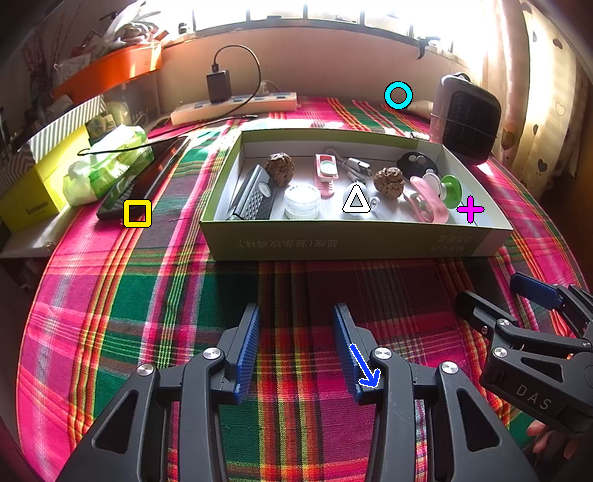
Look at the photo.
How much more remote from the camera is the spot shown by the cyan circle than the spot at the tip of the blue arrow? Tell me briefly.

The spot shown by the cyan circle sits 39.6 centimetres further back.

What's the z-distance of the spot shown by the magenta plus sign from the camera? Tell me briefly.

18.3 centimetres.

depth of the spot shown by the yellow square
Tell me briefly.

Roughly 18.1 centimetres from the viewpoint.

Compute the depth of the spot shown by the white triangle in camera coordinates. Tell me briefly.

The spot shown by the white triangle sits about 16.1 centimetres away.

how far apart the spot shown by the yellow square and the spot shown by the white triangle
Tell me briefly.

roughly 20.0 centimetres

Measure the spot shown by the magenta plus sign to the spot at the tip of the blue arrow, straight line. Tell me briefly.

Best guess: 21.3 centimetres.

